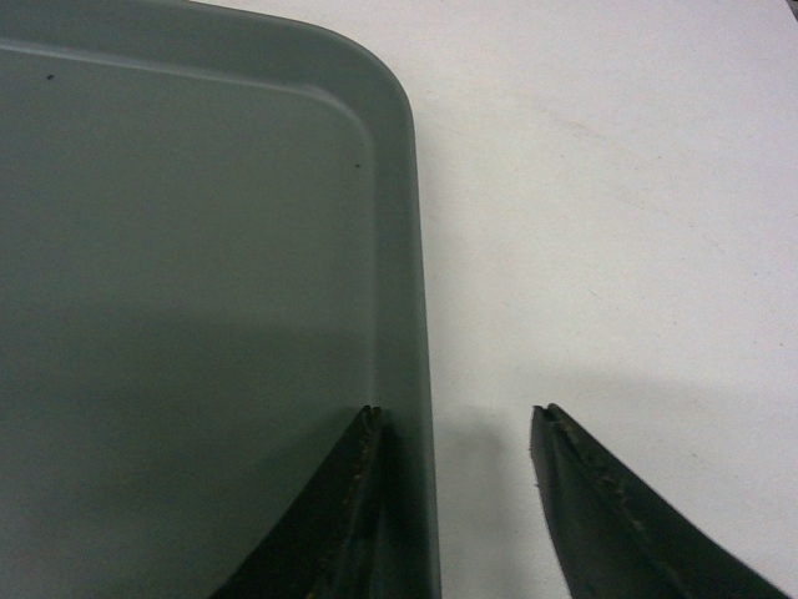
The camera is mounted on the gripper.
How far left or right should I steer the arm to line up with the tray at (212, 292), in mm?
52mm to the left.

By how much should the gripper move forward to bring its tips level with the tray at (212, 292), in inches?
0.8in.

